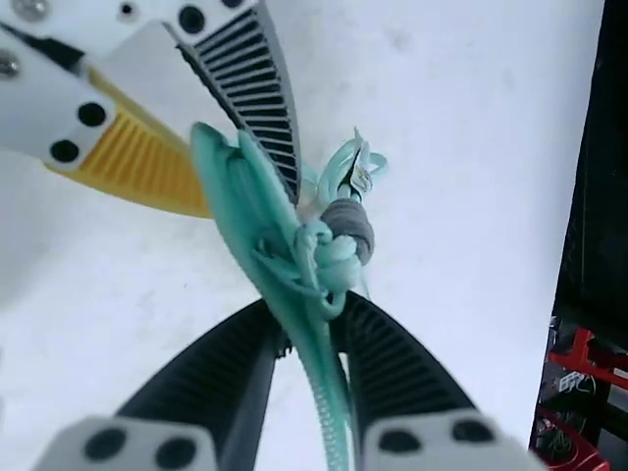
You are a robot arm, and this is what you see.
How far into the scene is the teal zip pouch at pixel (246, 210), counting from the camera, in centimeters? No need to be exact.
12 cm
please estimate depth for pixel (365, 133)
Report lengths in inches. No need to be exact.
12 in
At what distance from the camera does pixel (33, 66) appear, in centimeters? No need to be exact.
10 cm
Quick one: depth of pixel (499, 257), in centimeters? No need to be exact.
42 cm
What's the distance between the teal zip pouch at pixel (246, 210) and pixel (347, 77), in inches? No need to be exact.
8 in
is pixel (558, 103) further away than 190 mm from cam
yes
